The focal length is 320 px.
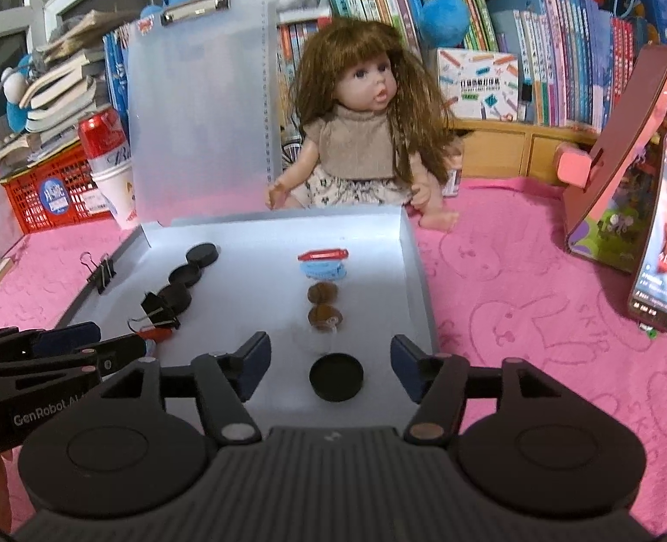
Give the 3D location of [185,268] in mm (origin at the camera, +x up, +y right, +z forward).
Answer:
(1, -144, 291)

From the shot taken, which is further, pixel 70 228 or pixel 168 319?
pixel 70 228

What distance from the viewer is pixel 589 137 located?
13.29 inches

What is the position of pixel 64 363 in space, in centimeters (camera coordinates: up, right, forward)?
(-4.4, -12.3, 10.5)

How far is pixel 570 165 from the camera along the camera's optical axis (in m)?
0.255

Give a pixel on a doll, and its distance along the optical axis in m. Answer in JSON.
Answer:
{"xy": [359, 137], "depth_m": 0.322}

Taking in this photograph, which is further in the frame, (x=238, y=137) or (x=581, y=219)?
(x=238, y=137)

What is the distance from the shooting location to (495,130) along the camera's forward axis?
0.362 metres

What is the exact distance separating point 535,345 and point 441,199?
7.29 inches

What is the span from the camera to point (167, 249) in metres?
0.330

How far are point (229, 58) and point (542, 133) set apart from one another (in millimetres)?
427

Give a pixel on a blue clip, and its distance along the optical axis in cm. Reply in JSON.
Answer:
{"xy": [322, 271], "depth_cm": 27.1}

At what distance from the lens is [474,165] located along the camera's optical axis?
15.53 inches

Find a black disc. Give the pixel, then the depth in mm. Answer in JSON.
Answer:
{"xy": [336, 376], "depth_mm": 192}

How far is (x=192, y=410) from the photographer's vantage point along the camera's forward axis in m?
0.170

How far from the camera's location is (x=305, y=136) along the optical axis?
1.149 ft

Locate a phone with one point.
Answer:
(659, 245)

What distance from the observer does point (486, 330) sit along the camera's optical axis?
21.6 cm

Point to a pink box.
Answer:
[615, 158]

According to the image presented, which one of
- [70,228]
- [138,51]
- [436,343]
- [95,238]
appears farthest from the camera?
[70,228]

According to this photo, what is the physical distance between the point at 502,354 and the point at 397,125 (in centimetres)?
24.6

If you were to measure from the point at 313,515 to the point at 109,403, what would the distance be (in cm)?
5.3
